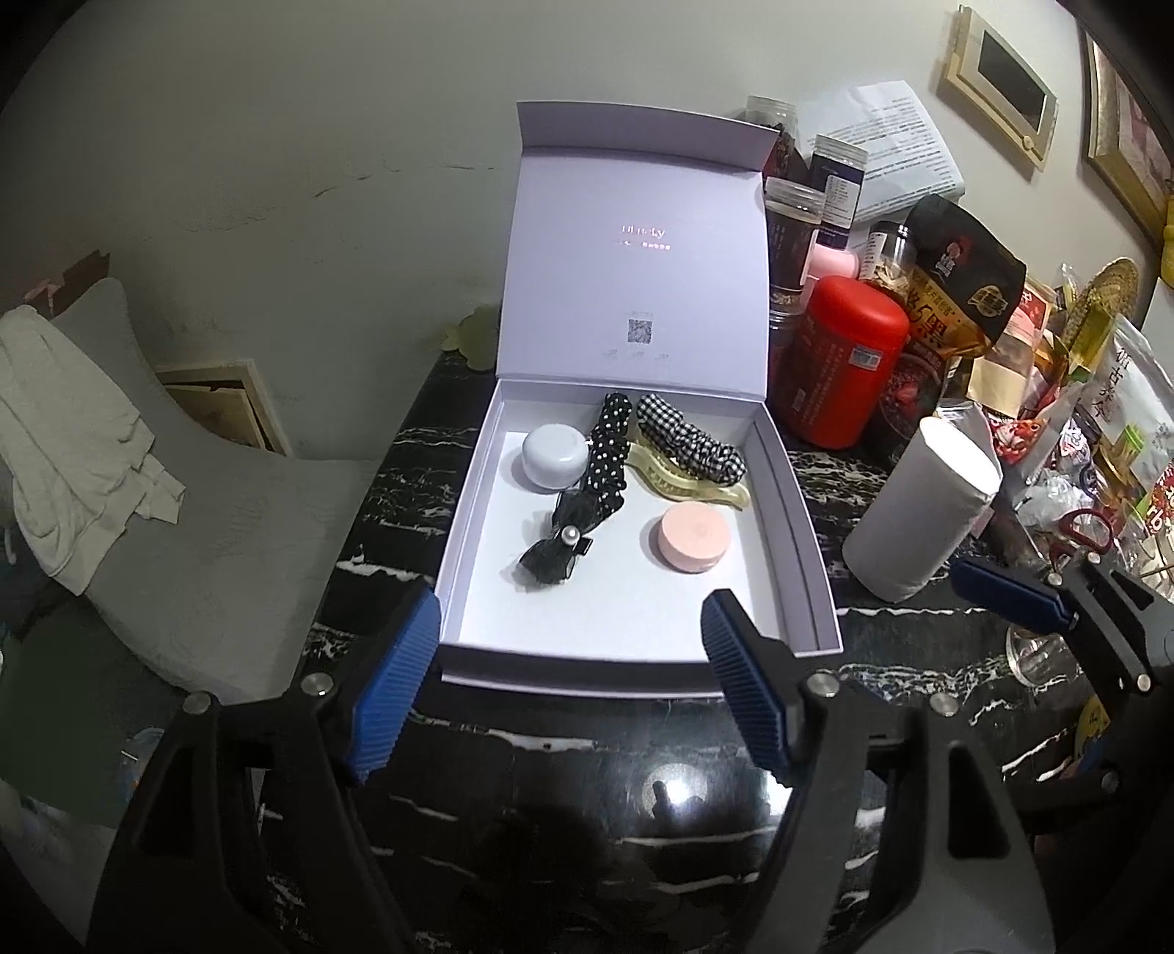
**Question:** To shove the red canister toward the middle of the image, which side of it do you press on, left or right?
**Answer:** right

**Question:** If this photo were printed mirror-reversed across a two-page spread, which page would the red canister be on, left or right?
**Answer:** left

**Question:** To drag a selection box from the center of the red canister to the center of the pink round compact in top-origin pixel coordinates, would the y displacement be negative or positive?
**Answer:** positive

